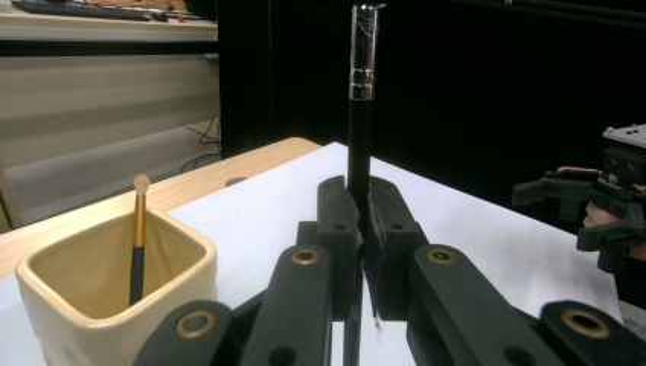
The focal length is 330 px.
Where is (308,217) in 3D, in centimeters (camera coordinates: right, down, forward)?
(-2.0, 4.6, 44.5)

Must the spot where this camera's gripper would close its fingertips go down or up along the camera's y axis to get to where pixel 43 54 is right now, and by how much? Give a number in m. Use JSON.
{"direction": "up", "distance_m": 0.316}

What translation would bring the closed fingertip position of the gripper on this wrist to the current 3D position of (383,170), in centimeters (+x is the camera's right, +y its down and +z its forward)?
(10.1, -3.2, 50.2)

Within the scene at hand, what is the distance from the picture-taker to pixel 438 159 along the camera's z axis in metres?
1.099

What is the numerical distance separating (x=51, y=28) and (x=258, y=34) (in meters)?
0.685

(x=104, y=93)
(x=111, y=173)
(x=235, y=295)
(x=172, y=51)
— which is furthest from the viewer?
(x=111, y=173)

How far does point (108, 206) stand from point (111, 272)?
0.810 ft

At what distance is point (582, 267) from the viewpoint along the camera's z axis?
1.449 feet

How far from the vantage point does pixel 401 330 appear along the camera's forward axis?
1.014ft

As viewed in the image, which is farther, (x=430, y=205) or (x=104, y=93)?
(x=104, y=93)

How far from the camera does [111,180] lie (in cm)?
154.7

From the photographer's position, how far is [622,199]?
32.5cm

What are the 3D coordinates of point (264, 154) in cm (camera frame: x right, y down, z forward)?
(-11.5, -5.5, 64.0)

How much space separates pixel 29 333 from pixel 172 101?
1515mm

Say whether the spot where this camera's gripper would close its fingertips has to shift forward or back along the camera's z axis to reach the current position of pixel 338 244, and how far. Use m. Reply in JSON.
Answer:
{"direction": "back", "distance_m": 0.037}

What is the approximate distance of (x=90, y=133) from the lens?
1316 mm

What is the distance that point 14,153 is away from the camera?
3.711 feet

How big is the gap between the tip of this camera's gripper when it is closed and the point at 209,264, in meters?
0.123

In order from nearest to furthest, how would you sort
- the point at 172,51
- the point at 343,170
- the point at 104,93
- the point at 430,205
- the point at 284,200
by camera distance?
the point at 284,200, the point at 430,205, the point at 343,170, the point at 172,51, the point at 104,93

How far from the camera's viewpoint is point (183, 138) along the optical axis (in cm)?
190.2

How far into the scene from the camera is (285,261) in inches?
2.68

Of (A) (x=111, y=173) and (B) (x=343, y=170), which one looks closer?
(B) (x=343, y=170)

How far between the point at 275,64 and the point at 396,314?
147.5 cm

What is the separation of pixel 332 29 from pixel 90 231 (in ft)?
3.826

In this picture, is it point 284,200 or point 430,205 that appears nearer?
point 284,200

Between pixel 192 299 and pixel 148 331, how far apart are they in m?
0.029

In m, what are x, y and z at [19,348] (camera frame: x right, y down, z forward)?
(-0.222, 0.120, 0.240)
